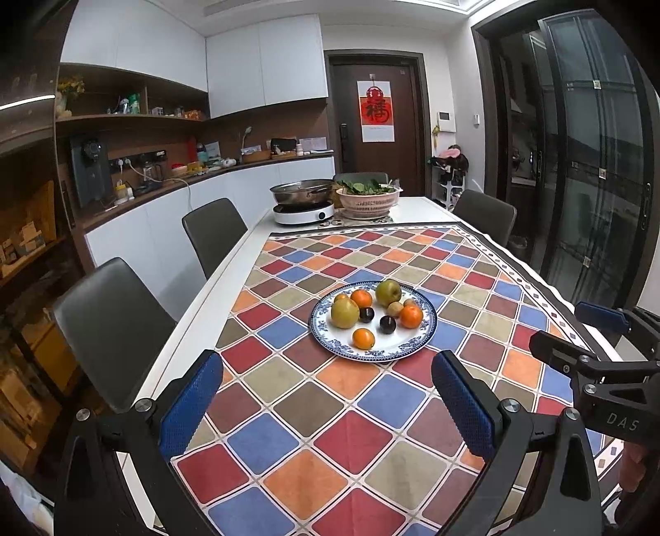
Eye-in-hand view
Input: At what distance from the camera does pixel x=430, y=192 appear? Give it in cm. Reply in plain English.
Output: In this image, the depth of pixel x=430, y=192 is roughly 231 centimeters.
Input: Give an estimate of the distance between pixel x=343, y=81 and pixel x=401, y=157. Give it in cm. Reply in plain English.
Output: The 3D distance between pixel x=343, y=81 and pixel x=401, y=157 comes to 99 centimeters.
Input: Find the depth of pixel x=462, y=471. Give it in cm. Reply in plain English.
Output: The distance from the camera to pixel x=462, y=471 is 19 centimeters.
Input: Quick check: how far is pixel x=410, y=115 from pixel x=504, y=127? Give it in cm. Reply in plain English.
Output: The real-world distance between pixel x=410, y=115 and pixel x=504, y=127 is approximately 101 centimeters.
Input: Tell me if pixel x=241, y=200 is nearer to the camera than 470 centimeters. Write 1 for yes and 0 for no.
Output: 1
